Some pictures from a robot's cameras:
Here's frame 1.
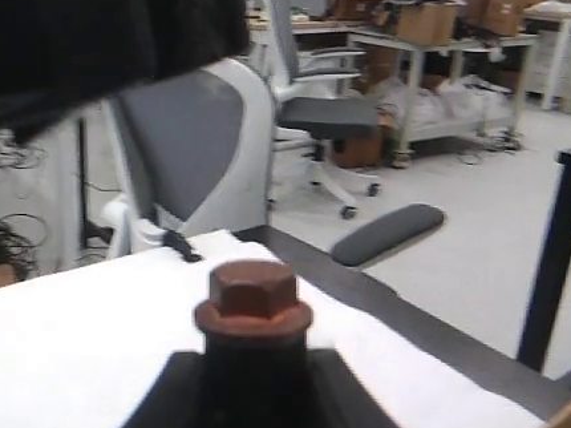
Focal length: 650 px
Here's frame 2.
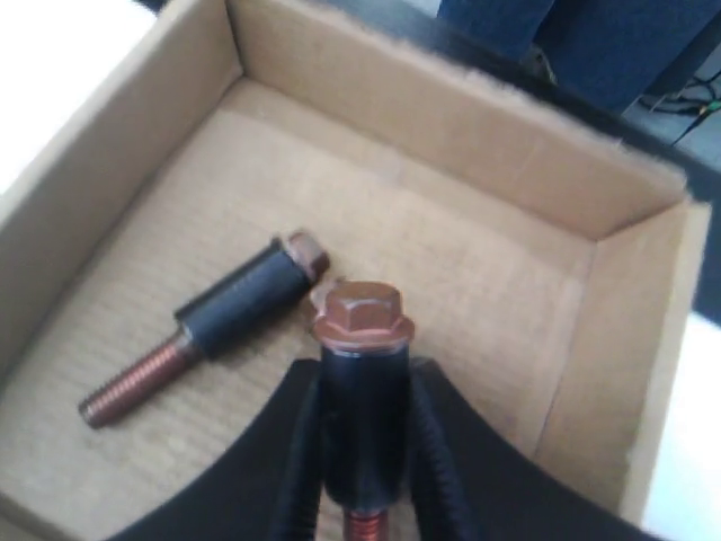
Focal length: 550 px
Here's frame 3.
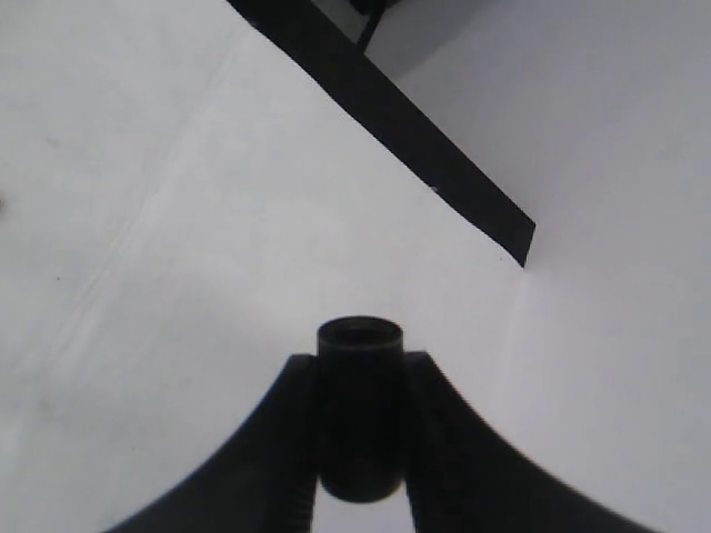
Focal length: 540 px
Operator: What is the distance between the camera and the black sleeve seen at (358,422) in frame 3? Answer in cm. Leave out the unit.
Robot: 10.9
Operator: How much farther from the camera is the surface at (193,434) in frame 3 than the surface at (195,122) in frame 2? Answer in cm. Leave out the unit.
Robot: 18.4
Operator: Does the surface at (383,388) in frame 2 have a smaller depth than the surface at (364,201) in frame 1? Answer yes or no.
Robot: Yes.
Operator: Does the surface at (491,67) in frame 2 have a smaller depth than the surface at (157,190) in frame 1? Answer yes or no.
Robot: Yes.
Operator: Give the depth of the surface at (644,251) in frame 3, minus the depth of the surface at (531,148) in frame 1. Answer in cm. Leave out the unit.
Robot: -363.0
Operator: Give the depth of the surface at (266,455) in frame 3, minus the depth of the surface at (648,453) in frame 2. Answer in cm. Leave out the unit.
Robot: -4.3
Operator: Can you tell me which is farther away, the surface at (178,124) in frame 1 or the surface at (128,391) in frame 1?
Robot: surface at (178,124) in frame 1
